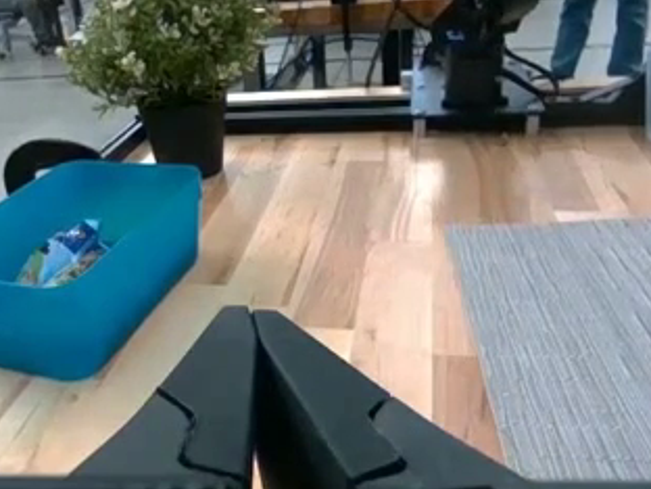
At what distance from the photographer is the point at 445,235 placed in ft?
1.75

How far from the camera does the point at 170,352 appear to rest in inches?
15.95

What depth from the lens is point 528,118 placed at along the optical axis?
72.9cm

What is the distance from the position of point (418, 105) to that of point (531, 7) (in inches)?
5.58

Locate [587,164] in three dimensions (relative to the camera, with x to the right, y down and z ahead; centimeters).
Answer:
(22.5, -7.1, 64.4)

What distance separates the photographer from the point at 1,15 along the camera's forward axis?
4479 millimetres

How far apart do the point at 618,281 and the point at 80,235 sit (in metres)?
0.37

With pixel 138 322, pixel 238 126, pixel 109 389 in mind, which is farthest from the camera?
pixel 238 126

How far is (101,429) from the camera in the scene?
0.34 m

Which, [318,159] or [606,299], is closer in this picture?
[606,299]

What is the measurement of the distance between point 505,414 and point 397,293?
12.6cm

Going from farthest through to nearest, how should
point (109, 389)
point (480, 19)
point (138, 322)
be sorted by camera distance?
1. point (480, 19)
2. point (138, 322)
3. point (109, 389)

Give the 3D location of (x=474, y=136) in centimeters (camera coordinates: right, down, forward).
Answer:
(14.7, -11.0, 72.6)

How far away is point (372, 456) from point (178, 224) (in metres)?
0.42

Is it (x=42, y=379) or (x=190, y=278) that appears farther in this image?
(x=190, y=278)

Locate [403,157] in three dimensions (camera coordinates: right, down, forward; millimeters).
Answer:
(73, -85, 688)

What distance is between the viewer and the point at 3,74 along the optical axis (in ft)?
15.83

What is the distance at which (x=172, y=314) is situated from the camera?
0.44 metres

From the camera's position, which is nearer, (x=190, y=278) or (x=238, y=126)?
(x=190, y=278)

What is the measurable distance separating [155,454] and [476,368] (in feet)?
1.12

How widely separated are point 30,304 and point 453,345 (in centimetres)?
24.0

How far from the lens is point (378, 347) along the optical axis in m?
0.40

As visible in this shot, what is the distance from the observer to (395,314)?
0.44 meters
